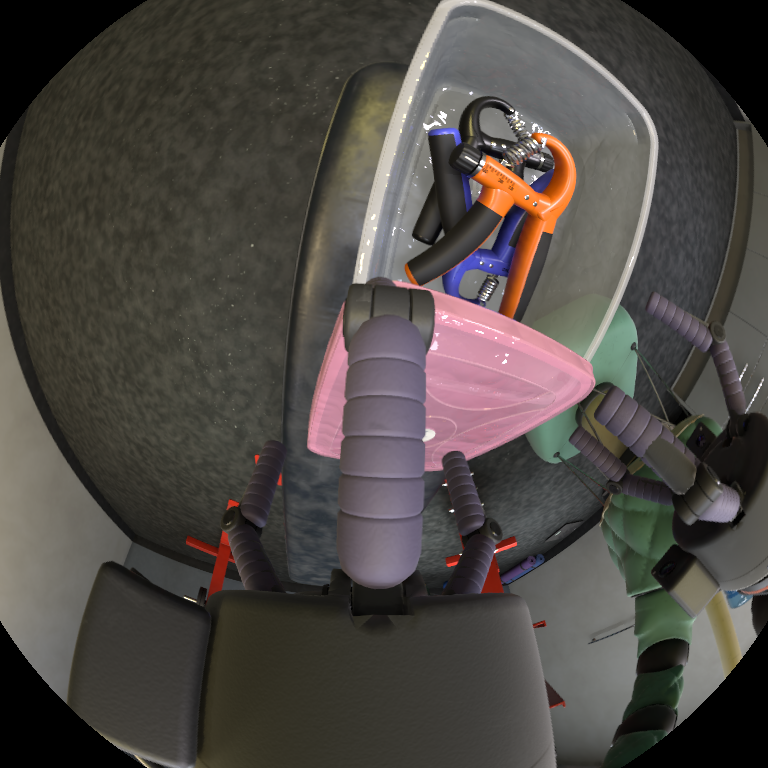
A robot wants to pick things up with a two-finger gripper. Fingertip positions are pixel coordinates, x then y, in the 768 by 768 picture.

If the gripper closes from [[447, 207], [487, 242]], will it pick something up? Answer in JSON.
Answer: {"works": true}

